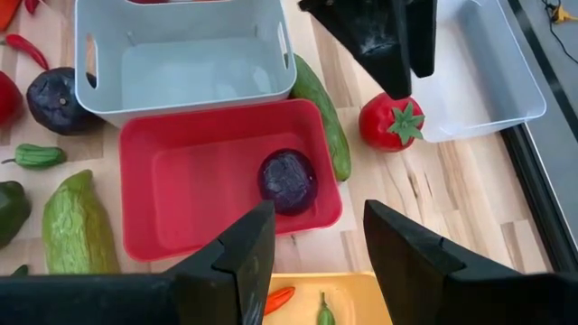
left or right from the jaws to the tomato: right
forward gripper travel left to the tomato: 21 cm
